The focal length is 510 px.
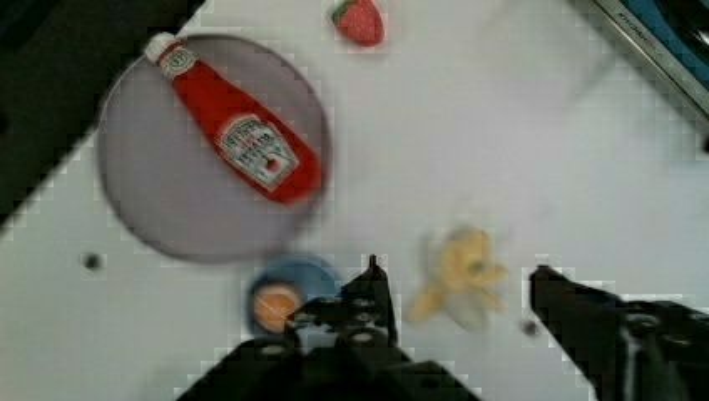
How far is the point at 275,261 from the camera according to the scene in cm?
55.7

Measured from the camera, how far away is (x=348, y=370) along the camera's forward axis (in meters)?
0.10

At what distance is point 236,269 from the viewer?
0.56 m

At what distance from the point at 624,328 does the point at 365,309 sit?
61 mm

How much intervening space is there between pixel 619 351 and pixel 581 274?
1.624 ft

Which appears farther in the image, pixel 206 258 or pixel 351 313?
pixel 206 258

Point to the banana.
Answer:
(464, 271)

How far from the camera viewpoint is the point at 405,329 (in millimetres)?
568

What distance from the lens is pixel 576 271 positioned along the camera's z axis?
58.0 centimetres

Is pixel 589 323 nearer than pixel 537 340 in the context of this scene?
Yes

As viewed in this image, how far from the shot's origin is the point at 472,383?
56.8cm

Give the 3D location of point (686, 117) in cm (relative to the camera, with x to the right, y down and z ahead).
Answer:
(36.4, -8.7, 58.4)

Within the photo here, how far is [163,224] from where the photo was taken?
55.0 cm

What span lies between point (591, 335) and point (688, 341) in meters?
0.03

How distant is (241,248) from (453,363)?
0.26m

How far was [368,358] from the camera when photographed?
0.332ft

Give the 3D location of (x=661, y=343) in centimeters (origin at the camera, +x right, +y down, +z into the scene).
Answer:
(6.5, 3.2, 11.2)
